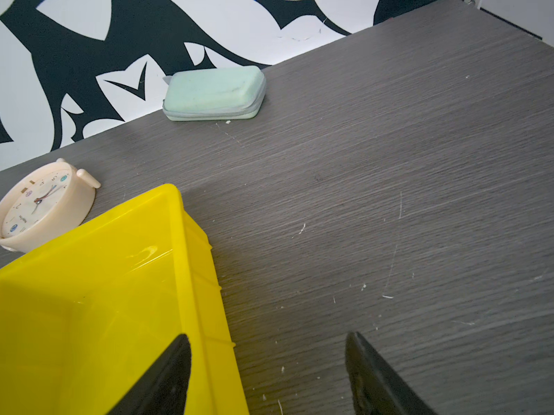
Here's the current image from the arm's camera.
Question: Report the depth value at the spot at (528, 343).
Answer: 14.6cm

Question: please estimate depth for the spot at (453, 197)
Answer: 20.5cm

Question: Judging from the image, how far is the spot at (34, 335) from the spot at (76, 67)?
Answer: 41.8cm

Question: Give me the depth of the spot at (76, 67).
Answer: 39.9cm

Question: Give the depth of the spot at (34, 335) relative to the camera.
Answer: 19.3cm

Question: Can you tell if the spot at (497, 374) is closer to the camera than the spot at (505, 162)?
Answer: yes

